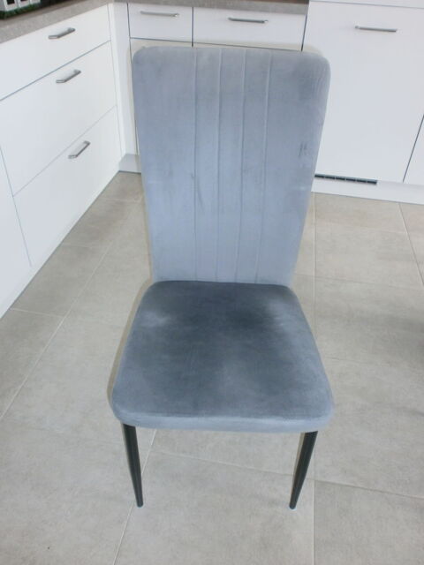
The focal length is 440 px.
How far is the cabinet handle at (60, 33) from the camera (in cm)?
157.4
